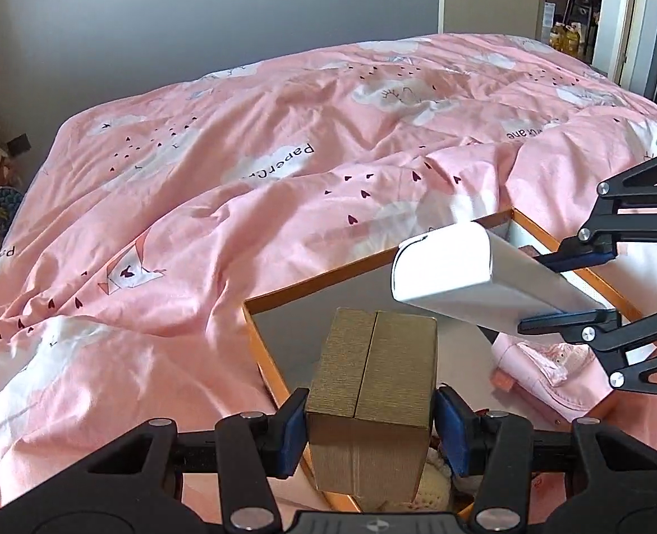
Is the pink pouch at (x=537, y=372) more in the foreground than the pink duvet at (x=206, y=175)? Yep.
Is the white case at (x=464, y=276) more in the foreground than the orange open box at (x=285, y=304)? Yep.
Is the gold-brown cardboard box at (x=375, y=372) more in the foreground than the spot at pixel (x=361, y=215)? Yep.
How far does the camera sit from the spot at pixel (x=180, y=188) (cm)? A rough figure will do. Around 63 cm.
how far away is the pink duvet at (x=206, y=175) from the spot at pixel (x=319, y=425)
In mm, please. Around 611 mm.
